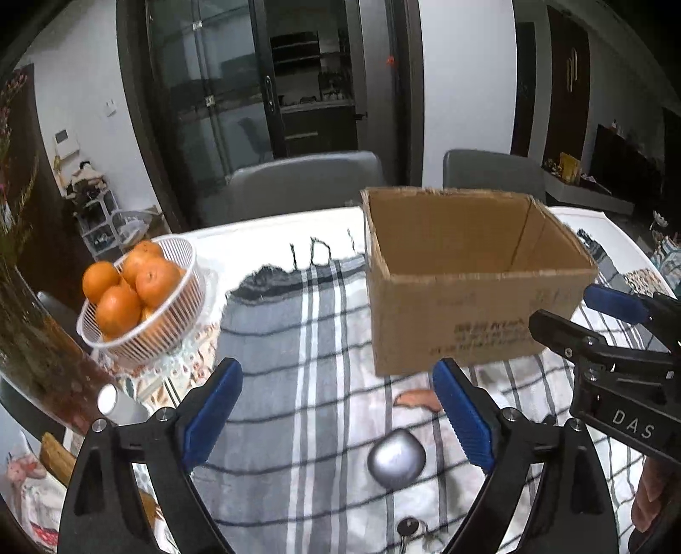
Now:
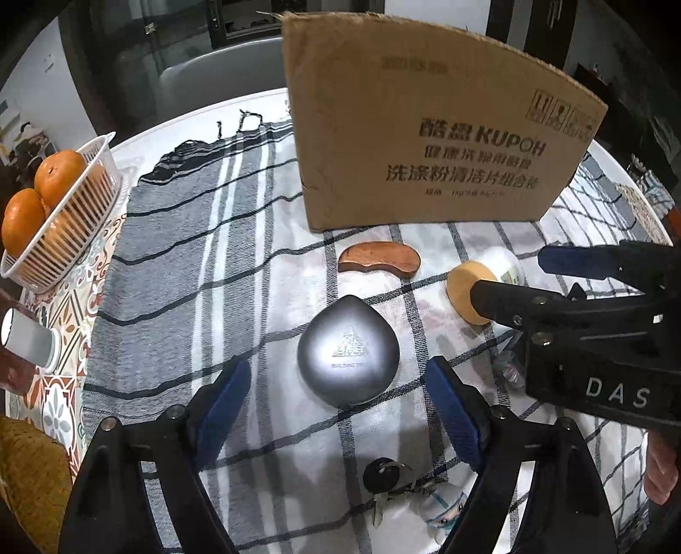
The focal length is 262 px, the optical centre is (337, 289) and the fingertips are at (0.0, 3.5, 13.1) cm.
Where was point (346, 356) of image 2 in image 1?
[395, 461]
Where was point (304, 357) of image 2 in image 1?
[372, 461]
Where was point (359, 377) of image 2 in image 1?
[401, 471]
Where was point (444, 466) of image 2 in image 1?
[446, 523]
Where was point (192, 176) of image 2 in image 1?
[277, 305]
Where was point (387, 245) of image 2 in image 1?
[426, 392]
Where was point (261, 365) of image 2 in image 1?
[343, 463]
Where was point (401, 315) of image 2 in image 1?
[429, 435]
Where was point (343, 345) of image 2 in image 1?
[394, 455]
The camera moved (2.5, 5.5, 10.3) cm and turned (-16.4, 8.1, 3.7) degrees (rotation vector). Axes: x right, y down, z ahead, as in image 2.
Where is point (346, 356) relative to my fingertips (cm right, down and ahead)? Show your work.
Match in image 1: (395, 461)
Lens distortion: too large to triangulate
Depth by eye ≈ 12.7 cm
Right of the camera = (x − centre x) × depth ÷ focal length = (346 − 337) × 12.7 ÷ 262 = 0.4 cm
Down from the camera = (y − centre y) × depth ÷ focal length = (356 − 289) × 12.7 ÷ 262 = 3.2 cm
From the fingertips = (right, down, depth) − fingertips = (0.4, 3.2, 12.7) − (0.0, 3.5, 13.1) = (0.4, -0.3, -0.4) cm
Would closing now pinch that exact spot? yes
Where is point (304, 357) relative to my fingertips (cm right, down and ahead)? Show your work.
Match in image 1: (372, 461)
Lens distortion: too large to triangulate
Depth by eye ≈ 12.8 cm
Right of the camera = (x − centre x) × depth ÷ focal length = (304 − 337) × 12.8 ÷ 262 = -1.6 cm
Down from the camera = (y − centre y) × depth ÷ focal length = (357 − 289) × 12.8 ÷ 262 = 3.3 cm
From the fingertips = (right, down, depth) − fingertips = (-1.6, 3.3, 12.8) − (0.0, 3.5, 13.1) = (-1.6, -0.2, -0.3) cm
Would closing now pinch that exact spot? yes
